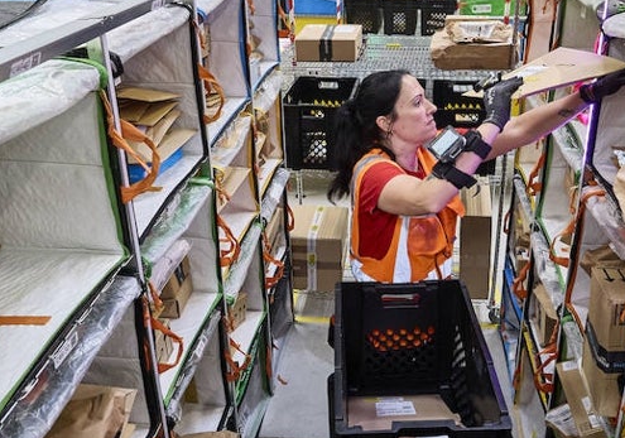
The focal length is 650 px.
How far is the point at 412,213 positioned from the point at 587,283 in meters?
0.71

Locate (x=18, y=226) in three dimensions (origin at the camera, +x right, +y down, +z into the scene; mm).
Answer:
(-822, 24, 1797)

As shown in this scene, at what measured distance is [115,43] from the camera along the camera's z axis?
1.68 m

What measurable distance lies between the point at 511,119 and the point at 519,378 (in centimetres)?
152

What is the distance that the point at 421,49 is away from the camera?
6.01 m

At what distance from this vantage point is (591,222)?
7.53 ft

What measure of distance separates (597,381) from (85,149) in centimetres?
167

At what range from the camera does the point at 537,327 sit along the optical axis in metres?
3.02

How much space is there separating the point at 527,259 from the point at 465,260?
3.40 feet

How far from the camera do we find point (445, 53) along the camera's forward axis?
4940mm

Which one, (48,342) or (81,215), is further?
(81,215)

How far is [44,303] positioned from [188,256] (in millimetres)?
1140

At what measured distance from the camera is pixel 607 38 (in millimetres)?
2217

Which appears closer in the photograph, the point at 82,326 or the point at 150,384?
the point at 82,326

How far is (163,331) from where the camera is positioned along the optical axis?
1.92 metres

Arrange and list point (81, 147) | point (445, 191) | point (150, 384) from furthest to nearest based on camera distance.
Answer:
point (445, 191) → point (150, 384) → point (81, 147)

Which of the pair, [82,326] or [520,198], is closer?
[82,326]

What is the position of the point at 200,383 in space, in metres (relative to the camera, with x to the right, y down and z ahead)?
(-0.50, 0.73, 2.86)

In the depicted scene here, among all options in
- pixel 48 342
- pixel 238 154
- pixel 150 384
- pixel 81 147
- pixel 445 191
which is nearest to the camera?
pixel 48 342

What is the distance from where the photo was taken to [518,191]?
375cm

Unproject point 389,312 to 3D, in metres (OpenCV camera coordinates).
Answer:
(0.29, 0.36, 2.49)

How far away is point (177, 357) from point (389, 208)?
41.1 inches

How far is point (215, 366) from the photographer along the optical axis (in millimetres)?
2819
